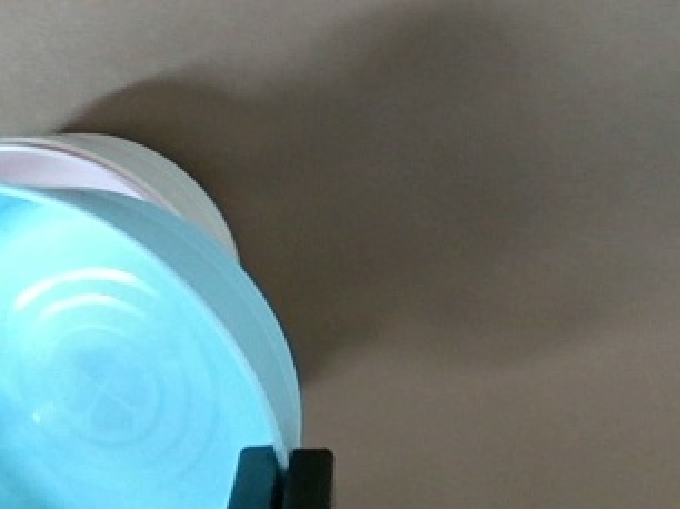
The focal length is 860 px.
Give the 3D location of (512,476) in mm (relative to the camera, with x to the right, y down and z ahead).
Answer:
(59, 76, 303)

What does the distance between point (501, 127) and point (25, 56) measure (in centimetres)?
15.4

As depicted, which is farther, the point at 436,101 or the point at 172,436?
the point at 436,101

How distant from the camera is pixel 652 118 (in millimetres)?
246

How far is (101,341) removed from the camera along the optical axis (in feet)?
0.68

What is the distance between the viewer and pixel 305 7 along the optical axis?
251 millimetres

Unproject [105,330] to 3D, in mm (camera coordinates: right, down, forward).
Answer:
(-56, 18, 207)

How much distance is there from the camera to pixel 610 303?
0.27m

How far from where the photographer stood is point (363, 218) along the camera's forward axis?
27.5 centimetres

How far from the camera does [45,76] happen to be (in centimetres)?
27.6

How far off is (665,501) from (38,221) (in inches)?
8.75

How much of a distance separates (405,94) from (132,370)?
0.371 feet

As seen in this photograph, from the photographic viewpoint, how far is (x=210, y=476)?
21.0cm

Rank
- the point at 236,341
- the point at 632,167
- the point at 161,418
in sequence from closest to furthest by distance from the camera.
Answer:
the point at 236,341, the point at 161,418, the point at 632,167

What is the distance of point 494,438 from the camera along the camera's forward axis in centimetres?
29.8

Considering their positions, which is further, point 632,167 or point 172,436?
point 632,167

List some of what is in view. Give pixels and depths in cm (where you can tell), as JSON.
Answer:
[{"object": "pale pink bowl", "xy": [16, 156], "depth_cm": 22.4}, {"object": "whitish wall", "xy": [185, 203]}]

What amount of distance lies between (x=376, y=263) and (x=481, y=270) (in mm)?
33
